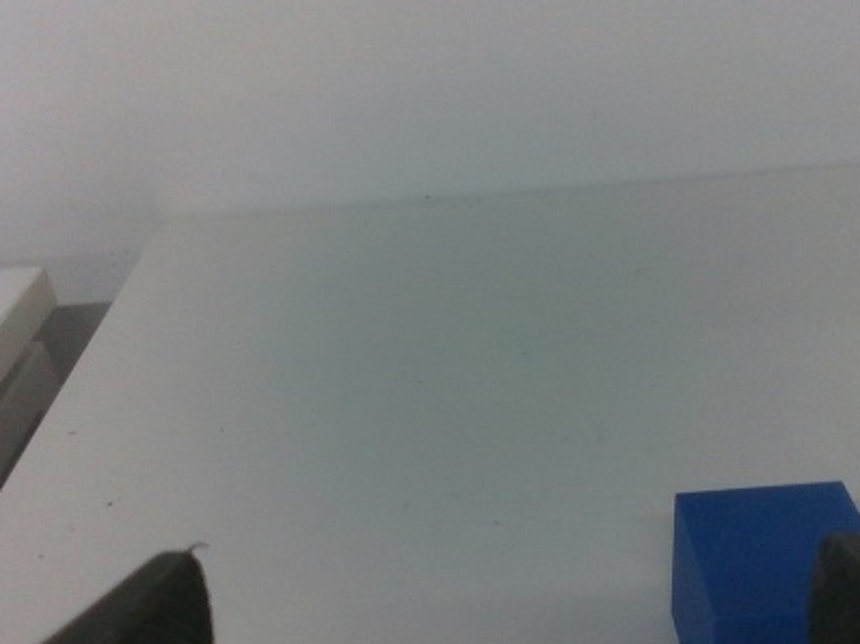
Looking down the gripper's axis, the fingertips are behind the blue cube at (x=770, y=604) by 11 centimeters.
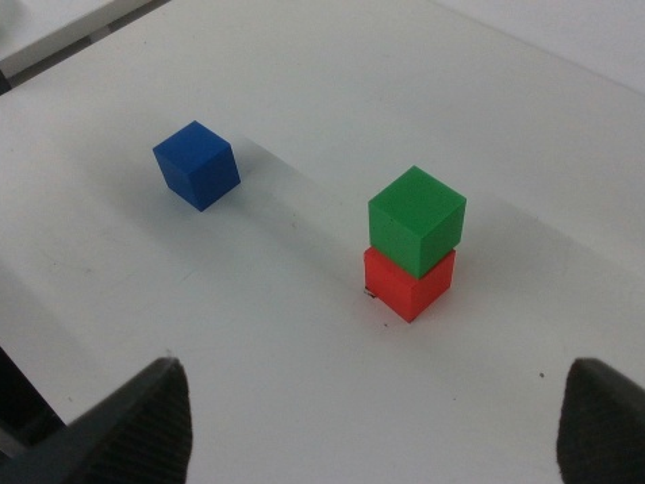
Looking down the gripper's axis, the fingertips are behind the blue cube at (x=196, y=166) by 42 centimeters.
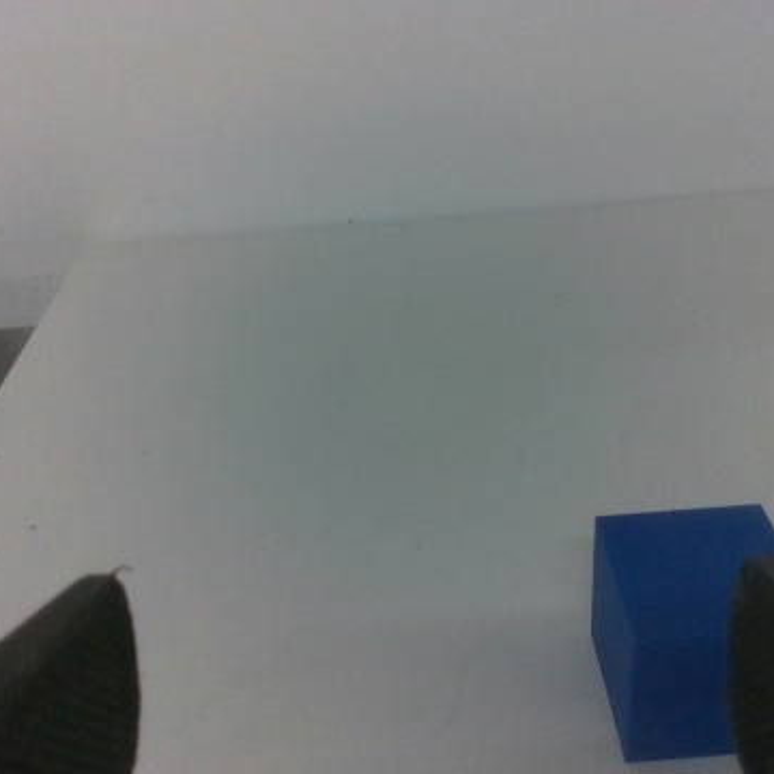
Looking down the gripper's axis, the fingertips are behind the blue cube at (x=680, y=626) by 11 centimeters.
